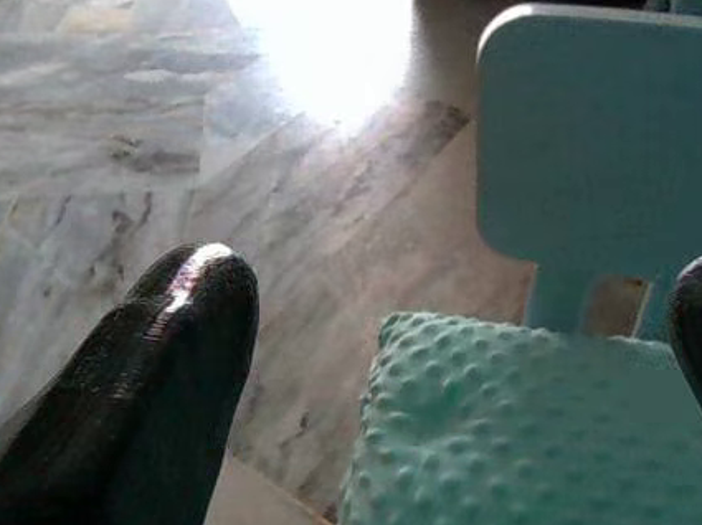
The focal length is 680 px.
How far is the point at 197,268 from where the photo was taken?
0.312ft

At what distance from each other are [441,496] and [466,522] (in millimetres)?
22

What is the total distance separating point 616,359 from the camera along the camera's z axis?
470mm

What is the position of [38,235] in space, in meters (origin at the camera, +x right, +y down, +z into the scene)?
(-0.541, -0.048, 1.232)

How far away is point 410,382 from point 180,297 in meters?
0.403

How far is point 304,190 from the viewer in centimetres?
130.0

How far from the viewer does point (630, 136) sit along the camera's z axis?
43.7 centimetres

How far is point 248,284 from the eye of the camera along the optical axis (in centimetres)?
10.4

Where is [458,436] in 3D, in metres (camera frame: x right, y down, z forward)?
(0.071, 0.114, 0.437)

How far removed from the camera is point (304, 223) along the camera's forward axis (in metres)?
1.239

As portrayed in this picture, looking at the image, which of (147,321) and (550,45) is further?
(550,45)

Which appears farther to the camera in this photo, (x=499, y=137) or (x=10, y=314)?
(x=10, y=314)

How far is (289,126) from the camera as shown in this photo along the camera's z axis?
1444mm

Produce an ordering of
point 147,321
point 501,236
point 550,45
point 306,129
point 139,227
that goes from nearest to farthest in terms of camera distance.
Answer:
point 147,321 → point 550,45 → point 501,236 → point 139,227 → point 306,129

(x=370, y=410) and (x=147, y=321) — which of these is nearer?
(x=147, y=321)

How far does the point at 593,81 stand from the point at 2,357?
37.92 inches

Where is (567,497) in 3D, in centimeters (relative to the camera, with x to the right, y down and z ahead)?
(12.9, 14.0, 39.1)

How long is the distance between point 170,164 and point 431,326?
3.176 feet

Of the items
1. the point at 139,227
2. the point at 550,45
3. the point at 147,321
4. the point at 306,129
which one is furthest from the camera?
the point at 306,129

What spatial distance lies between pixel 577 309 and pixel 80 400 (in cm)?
51.8

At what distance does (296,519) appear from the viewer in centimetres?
88.1

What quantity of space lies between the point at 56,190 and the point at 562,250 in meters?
1.080

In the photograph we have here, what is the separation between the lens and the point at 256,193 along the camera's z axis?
4.249 feet
